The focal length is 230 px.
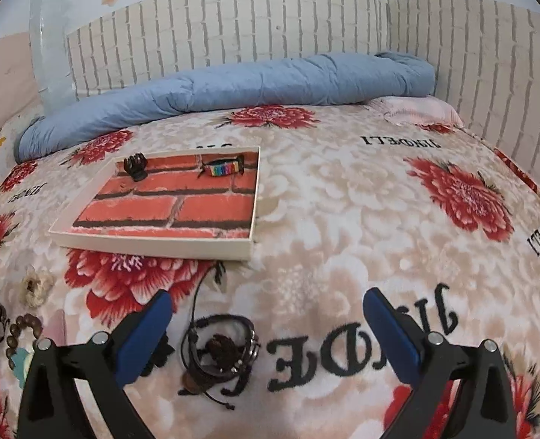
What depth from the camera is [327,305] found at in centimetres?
20.8

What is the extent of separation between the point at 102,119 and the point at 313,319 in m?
0.932

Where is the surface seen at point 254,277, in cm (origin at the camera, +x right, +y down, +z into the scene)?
(-1.6, 6.2, 24.2)

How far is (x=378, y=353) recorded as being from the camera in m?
0.163

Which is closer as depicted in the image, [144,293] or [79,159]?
[144,293]

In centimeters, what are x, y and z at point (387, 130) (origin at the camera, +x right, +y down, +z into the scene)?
(34.7, -26.1, 58.4)

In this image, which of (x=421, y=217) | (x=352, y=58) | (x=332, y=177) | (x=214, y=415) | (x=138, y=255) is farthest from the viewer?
(x=352, y=58)

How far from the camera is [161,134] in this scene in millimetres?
589

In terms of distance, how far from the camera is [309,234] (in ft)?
0.922

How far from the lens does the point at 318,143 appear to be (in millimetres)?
483

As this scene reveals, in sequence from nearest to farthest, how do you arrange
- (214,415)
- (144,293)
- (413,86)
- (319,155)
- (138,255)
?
(214,415)
(144,293)
(138,255)
(319,155)
(413,86)

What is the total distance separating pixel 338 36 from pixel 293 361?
4.563 ft

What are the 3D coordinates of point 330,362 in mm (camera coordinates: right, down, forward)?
(52, 121, 163)

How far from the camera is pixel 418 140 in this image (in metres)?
0.549

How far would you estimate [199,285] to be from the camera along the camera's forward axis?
9.13 inches

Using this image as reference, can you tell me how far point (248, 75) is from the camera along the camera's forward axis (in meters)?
0.716

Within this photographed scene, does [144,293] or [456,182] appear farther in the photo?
[456,182]

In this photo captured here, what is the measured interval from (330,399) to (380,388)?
0.045 metres

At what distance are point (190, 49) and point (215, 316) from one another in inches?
48.10

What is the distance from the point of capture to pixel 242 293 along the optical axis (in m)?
0.227

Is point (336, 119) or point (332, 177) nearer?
point (332, 177)

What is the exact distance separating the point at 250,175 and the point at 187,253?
0.630 ft

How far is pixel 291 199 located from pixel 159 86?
0.722 metres
